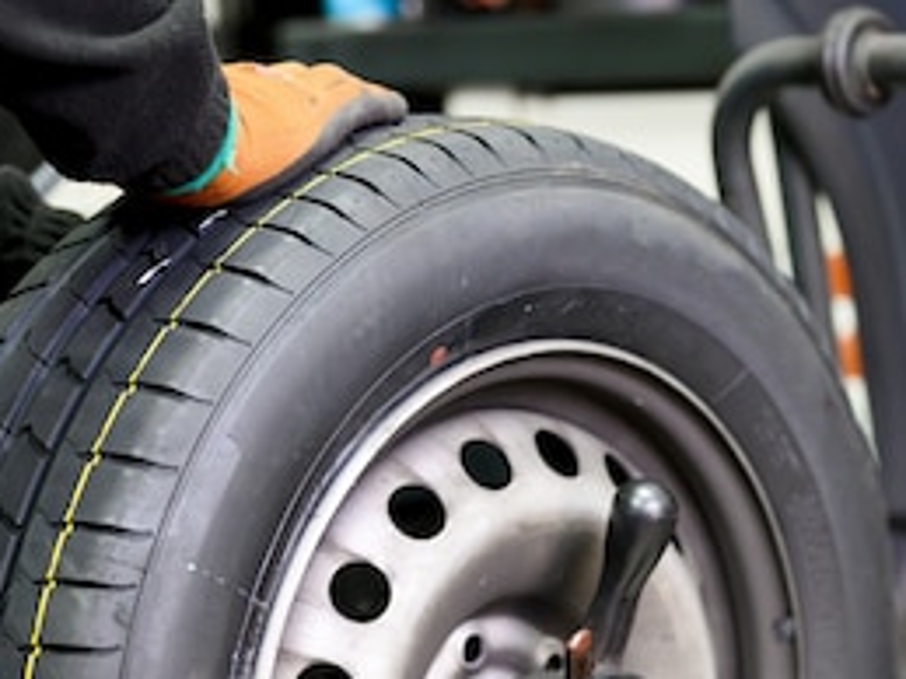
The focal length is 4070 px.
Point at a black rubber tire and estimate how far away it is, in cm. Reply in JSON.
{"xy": [166, 638], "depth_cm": 194.8}
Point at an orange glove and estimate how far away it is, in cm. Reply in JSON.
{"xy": [285, 127], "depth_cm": 205.3}
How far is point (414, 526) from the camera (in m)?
2.15
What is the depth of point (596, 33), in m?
3.20
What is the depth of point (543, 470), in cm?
215.2
